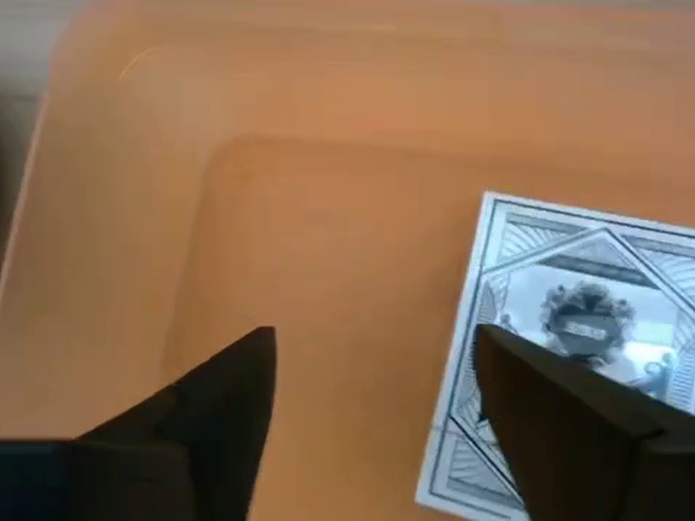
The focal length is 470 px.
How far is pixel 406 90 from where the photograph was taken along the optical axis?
6.36 inches

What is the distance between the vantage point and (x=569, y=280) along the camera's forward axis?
13.0cm

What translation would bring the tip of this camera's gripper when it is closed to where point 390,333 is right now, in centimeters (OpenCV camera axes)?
(0.8, 0.4, 4.3)

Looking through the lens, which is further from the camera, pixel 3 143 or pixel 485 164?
pixel 3 143

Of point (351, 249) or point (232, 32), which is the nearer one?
point (351, 249)

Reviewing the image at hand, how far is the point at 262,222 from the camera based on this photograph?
0.167 m

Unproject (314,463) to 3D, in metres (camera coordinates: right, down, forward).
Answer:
(-0.011, 0.066, 0.151)

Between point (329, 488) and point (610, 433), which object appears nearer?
point (610, 433)

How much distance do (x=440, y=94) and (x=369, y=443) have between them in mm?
118

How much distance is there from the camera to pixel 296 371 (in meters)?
0.157

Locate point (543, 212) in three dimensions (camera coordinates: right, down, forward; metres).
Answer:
(0.055, -0.014, 0.134)

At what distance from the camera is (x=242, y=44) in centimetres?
17.9

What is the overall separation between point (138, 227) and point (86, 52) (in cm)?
8.1

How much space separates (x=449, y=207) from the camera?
0.155m

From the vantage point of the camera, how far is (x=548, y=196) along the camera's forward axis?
151mm

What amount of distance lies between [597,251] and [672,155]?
0.150ft

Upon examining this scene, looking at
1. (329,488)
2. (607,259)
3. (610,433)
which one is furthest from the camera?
(329,488)

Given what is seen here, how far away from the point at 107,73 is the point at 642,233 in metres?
0.201

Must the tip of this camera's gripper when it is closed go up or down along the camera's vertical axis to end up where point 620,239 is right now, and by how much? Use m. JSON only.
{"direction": "up", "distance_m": 0.025}

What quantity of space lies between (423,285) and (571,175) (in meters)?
0.058

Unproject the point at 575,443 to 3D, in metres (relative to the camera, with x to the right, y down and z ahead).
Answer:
(0.033, 0.027, 0.069)

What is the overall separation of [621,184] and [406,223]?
0.067m

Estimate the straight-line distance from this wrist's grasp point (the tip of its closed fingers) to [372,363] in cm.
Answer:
4.6

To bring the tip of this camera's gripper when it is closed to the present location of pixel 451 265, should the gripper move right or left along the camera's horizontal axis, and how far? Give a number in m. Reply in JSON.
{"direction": "right", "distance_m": 0.027}

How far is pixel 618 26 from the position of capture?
0.500ft

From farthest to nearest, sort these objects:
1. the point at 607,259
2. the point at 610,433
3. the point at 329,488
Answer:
the point at 329,488 > the point at 607,259 > the point at 610,433

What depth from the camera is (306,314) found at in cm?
15.9
